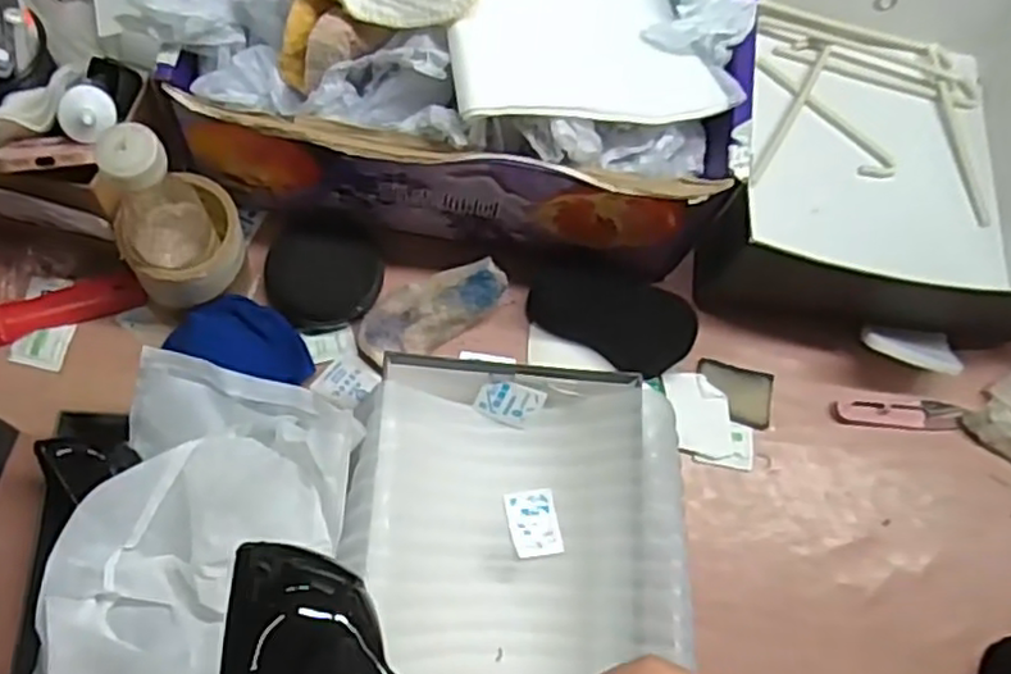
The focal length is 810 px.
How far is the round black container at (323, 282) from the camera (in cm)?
65.0
